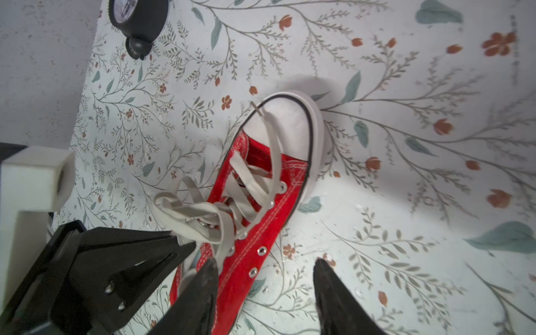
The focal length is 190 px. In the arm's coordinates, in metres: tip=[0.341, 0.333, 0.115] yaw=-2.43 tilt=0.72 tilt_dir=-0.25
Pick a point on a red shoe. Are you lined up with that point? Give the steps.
Red shoe: at (278, 178)
Where the gripper would land if lowered vertically: (311, 231)
Offset right in the image ~ -0.013 m
Offset up in the image ~ 0.045 m
Image right, in the arm's axes = (cos(yaw), sin(yaw)) = (cos(-2.43), sin(-2.43)) = (-0.757, -0.653)
Image up, in the arm's axes = (-sin(yaw), cos(yaw)) = (0.653, -0.757)
Move = offset right * image right + offset up * image up = -0.013 * (-0.757, -0.653) + 0.045 * (0.653, -0.757) = (0.039, -0.026) m
Target = tip + move = (0.341, 0.333) + (0.039, -0.026) = (0.380, 0.307) m
Length of the move = sqrt(0.039**2 + (-0.026)**2) = 0.047 m
Lined up (within 0.02 m)? 0.047 >= 0.02, so no
